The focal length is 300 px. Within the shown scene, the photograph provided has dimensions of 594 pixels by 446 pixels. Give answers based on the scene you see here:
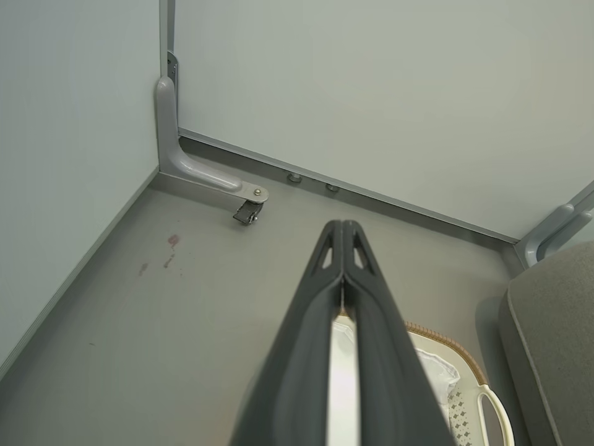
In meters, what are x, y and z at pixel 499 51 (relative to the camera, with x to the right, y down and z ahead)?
(0.353, -0.301, 0.468)

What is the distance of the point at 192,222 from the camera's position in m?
0.635

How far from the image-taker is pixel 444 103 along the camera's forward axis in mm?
549

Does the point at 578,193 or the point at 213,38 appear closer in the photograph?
the point at 213,38

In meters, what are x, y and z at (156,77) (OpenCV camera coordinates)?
(-0.210, -0.221, 0.469)

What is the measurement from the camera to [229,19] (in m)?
0.510

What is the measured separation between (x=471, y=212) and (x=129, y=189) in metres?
0.757

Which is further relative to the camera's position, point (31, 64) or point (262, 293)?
point (262, 293)

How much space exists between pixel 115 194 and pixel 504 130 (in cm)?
72.1

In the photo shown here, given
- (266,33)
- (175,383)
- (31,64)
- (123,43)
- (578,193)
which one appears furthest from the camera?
(578,193)

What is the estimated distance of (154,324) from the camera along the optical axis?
49.6cm

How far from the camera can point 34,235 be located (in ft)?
1.094

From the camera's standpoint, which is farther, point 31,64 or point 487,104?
point 487,104

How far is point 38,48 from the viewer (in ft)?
0.849

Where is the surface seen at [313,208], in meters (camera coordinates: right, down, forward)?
(0.045, -0.038, 0.753)

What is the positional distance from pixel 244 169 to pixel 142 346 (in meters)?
0.451

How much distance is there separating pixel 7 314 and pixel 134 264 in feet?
0.737

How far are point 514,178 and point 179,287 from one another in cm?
74.9

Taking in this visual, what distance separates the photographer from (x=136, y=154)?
492mm

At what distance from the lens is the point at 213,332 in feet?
1.672

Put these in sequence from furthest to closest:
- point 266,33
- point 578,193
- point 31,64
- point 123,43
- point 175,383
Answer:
1. point 578,193
2. point 266,33
3. point 175,383
4. point 123,43
5. point 31,64

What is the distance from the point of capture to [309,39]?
20.15 inches

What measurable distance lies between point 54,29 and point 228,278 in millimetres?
419
